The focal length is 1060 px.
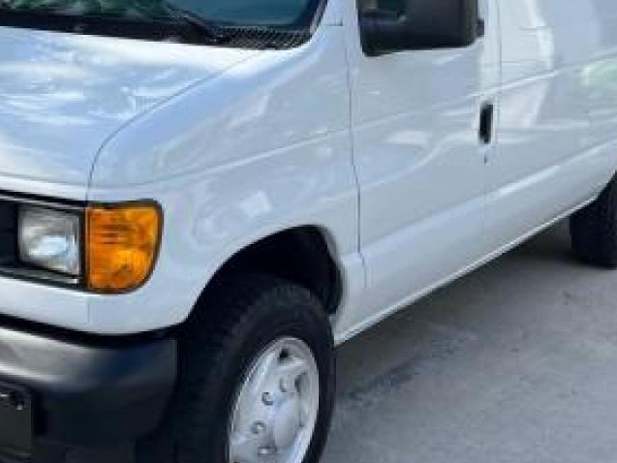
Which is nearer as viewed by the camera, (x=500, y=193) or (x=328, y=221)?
(x=328, y=221)

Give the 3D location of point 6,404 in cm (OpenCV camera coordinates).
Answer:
(-75, 43, 262)

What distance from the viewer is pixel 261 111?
2.94 m

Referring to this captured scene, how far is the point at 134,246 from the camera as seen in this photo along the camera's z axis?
2.61 metres

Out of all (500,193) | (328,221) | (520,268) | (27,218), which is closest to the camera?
(27,218)

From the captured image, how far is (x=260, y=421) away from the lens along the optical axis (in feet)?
10.5

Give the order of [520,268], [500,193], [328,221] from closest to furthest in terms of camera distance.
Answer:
[328,221], [500,193], [520,268]

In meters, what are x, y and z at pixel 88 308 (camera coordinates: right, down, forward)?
(-0.54, 0.19, 2.62)

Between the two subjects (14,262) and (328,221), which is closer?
(14,262)

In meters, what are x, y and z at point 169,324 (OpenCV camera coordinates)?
(-0.36, 0.24, 2.78)

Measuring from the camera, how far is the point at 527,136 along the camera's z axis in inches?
183

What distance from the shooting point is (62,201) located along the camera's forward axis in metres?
2.56

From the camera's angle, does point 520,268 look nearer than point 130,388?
No

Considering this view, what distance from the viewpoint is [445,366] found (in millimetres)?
4750

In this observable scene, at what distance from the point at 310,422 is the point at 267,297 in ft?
1.77

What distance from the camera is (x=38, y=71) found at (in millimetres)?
2953

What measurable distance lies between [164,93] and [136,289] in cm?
53

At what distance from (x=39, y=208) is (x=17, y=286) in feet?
0.70

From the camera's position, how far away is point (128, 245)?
102 inches

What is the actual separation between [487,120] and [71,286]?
2.15 m

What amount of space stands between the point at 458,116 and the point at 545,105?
90 cm

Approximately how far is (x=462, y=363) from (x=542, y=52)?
4.52ft

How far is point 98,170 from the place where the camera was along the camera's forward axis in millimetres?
2516
